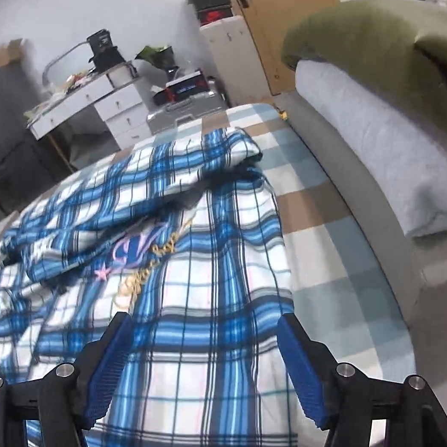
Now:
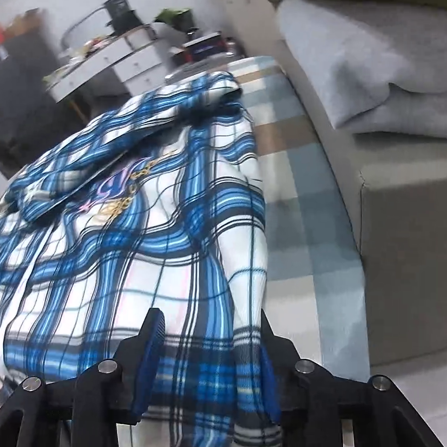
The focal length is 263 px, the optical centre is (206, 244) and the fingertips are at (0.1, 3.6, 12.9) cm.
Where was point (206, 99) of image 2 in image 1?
[228, 163]
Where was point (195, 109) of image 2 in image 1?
[216, 174]
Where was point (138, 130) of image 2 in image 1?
[163, 197]
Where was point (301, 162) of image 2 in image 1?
[344, 238]
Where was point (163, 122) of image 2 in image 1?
[186, 189]
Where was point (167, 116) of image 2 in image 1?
[191, 182]
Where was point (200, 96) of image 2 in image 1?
[222, 161]
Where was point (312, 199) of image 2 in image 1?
[363, 277]
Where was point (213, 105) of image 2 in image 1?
[232, 169]
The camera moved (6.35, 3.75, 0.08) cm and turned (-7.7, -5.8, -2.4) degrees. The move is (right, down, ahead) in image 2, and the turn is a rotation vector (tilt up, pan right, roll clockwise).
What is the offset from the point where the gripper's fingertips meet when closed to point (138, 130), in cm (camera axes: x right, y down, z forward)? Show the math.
Match in image 1: (163, 197)
Lens distortion: too large to triangulate
Estimated depth ≈ 29.0 cm
Right of the camera ≈ -8.2 cm
Down from the camera ≈ -13.8 cm
From the fingertips = (right, down, depth) − fingertips = (-8.2, -13.8, 29.0) − (0.1, 3.6, 12.9) = (-8.3, -17.4, 16.1) cm
Between the fingers? no
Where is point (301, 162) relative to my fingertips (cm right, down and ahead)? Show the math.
Match in image 1: (344, 238)
Lens distortion: too large to triangulate
Estimated depth ≈ 18.3 cm
Right of the camera ≈ 7.2 cm
Down from the camera ≈ -6.2 cm
From the fingertips = (right, down, depth) − fingertips = (7.2, -6.2, 18.3) − (0.1, 3.6, 12.9) = (7.1, -9.8, 5.4) cm
Between the fingers? no
